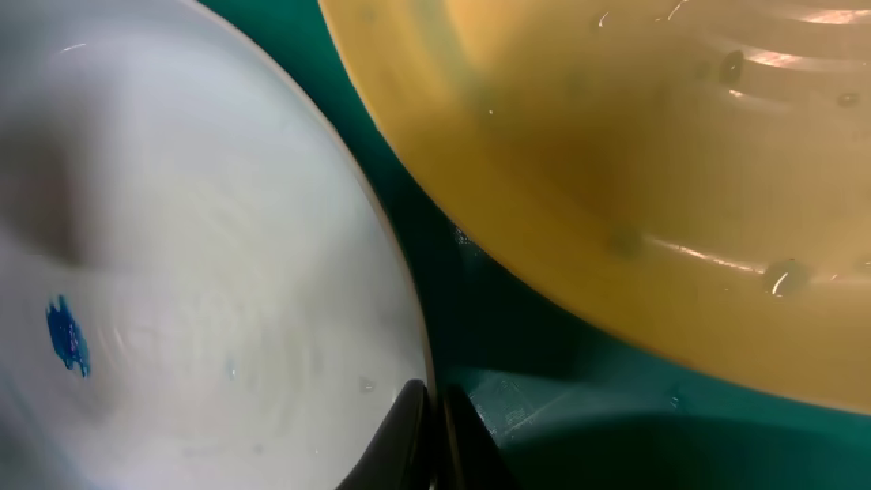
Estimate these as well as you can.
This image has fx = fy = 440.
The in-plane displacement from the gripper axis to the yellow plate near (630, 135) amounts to 3.8 cm right and 5.5 cm up.
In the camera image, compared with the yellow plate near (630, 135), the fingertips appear lower.
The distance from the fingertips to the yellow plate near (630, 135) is 6.8 cm.
